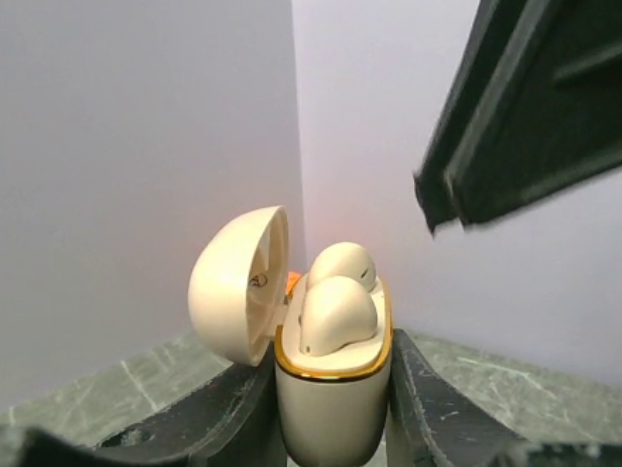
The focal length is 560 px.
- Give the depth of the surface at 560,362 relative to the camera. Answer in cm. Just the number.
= 74.1
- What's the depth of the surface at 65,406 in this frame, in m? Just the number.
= 0.708
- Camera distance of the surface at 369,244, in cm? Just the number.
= 93.4
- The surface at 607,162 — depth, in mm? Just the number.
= 119
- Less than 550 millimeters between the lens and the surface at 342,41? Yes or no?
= no
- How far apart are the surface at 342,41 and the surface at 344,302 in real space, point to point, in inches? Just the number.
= 33.0
